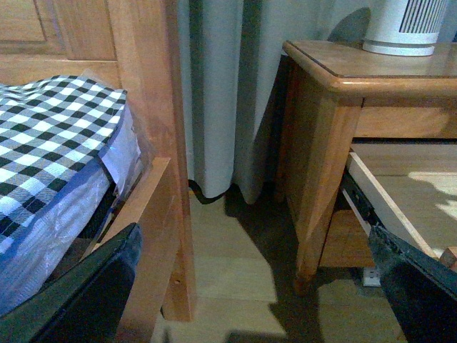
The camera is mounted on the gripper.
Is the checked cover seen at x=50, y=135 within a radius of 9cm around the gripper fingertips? no
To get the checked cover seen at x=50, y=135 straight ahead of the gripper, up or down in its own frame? down
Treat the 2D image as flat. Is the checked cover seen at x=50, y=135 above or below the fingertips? above
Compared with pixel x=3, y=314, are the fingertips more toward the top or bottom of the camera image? top
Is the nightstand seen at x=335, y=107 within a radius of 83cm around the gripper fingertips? yes
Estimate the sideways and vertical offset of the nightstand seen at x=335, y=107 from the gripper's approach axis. 14.1cm right; 4.6cm down
